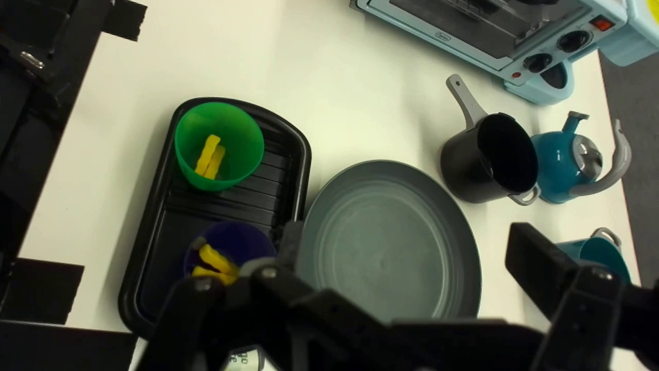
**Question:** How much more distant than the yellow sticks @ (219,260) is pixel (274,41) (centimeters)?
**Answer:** It's 13 cm farther away.

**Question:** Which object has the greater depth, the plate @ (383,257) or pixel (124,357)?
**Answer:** I'd go with the plate @ (383,257).

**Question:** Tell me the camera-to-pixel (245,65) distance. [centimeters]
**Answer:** Around 46 cm.

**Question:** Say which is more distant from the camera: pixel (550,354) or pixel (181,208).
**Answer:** Pixel (181,208) is more distant.

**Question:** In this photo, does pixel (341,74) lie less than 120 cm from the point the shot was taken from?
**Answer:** Yes.

